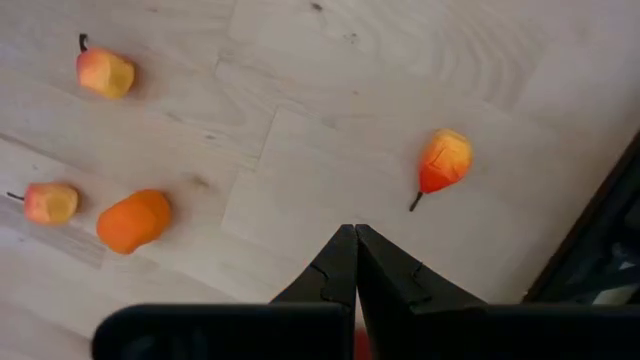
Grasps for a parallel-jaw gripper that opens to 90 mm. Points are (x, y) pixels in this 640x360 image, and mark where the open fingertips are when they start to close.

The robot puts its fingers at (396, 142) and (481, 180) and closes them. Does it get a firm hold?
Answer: Yes

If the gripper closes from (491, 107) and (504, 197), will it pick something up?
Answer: No

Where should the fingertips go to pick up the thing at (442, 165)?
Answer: [[406, 143], [470, 180]]

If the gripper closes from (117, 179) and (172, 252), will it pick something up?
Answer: Yes

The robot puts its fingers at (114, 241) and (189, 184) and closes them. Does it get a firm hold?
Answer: Yes

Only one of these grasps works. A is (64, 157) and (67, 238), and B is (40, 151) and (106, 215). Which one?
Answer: A

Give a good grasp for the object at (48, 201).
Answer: [[46, 164], [80, 231]]

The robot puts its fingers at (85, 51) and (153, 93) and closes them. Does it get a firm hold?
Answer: Yes

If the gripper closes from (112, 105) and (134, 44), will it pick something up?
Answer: Yes

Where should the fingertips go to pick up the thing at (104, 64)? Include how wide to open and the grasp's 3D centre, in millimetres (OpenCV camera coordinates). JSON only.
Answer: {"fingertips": [[104, 102], [134, 41]], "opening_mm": 45, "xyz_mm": [-126, -68, 200]}

